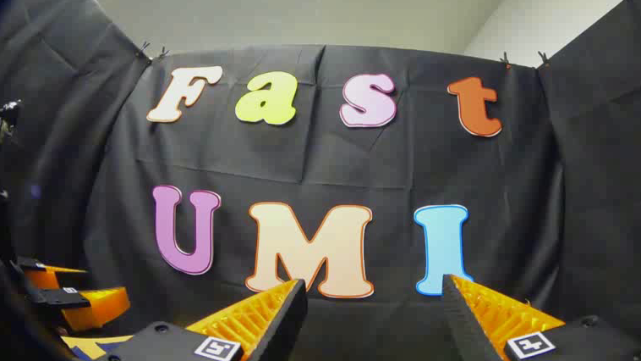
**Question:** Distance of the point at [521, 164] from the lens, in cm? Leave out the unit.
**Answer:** 79

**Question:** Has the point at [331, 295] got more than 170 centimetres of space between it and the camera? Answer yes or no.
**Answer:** no

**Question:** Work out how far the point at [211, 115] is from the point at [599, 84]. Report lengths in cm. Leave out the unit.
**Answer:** 153

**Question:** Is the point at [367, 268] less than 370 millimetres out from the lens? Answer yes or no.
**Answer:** no

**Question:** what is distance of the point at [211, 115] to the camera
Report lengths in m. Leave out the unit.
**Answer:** 0.97

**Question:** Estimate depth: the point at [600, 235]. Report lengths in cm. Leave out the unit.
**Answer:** 52

